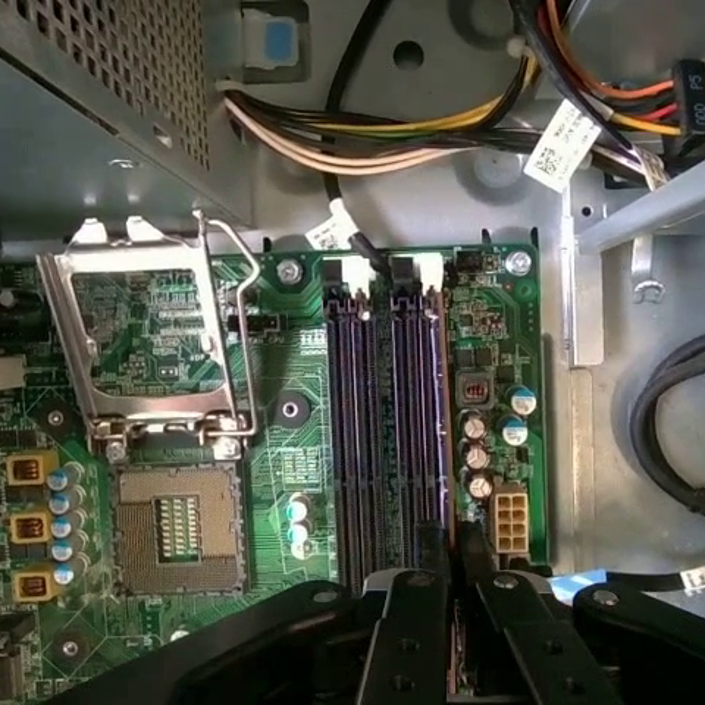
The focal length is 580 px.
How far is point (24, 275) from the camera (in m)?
0.180
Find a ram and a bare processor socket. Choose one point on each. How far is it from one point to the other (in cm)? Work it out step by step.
Ram: at (439, 441), depth ≈ 17.4 cm
Bare processor socket: at (176, 529), depth ≈ 18.4 cm
Difference in the image plane ≈ 8.8 cm
Depth difference = 18.4 - 17.4 = 1.0 cm
Total distance = √(difference in the image plane² + depth difference²) = √(8.8² + 1.0²) = 8.9 cm
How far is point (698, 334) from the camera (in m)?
0.197
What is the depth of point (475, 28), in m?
0.190
